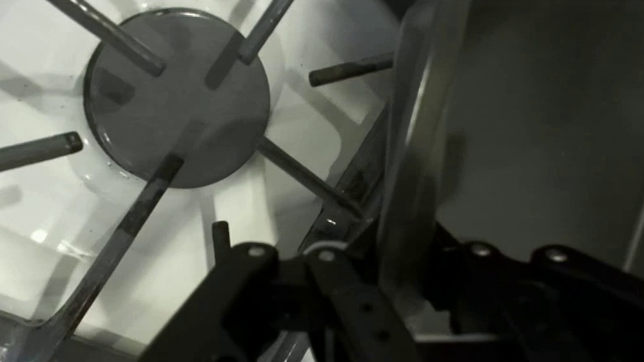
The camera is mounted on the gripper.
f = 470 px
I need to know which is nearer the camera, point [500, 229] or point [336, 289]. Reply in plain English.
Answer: Should be point [336, 289].
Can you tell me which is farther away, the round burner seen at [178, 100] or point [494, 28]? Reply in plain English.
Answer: The round burner seen at [178, 100] is farther.
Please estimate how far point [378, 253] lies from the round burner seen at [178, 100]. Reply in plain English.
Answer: Somewhere around 0.126 m.
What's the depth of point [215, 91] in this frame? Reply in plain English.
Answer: Maybe 0.218 m.
